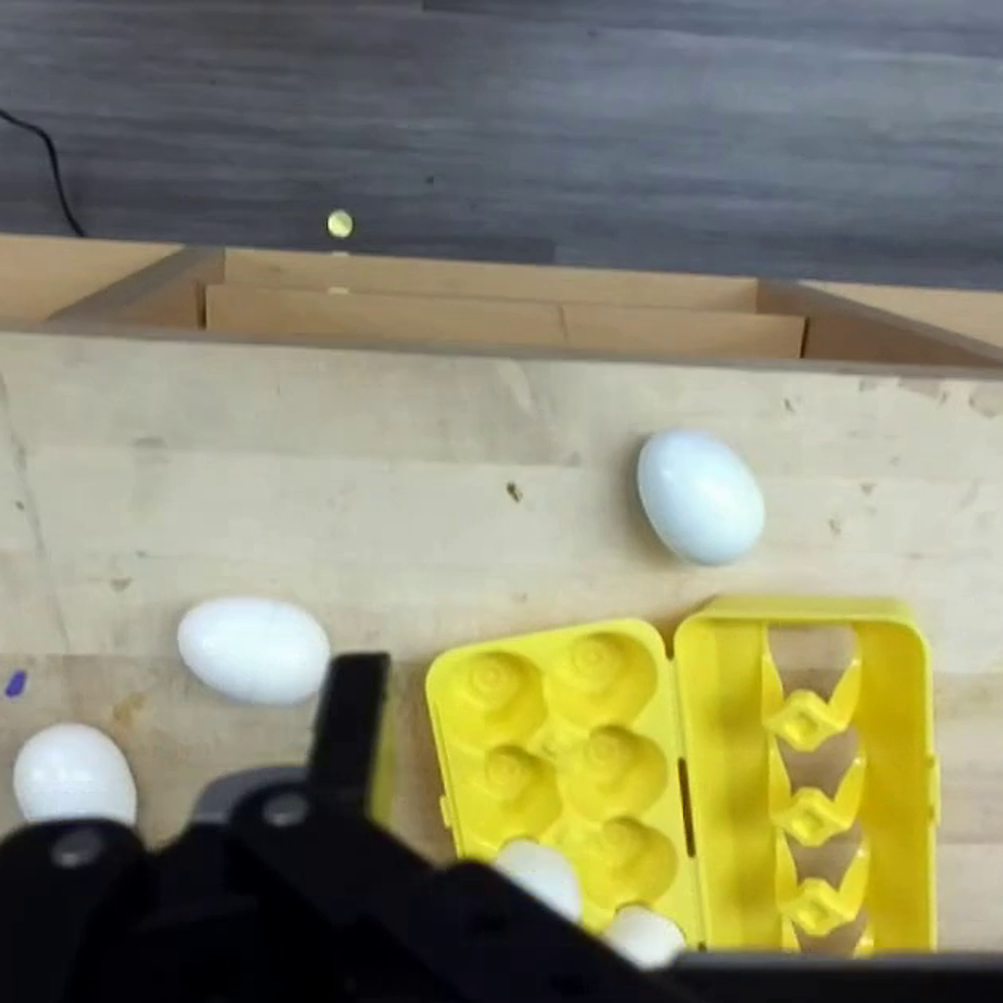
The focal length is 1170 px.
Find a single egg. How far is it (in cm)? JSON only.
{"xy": [701, 498], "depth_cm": 47.5}
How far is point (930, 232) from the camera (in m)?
1.574
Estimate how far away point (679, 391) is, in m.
0.494
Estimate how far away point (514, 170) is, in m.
1.485
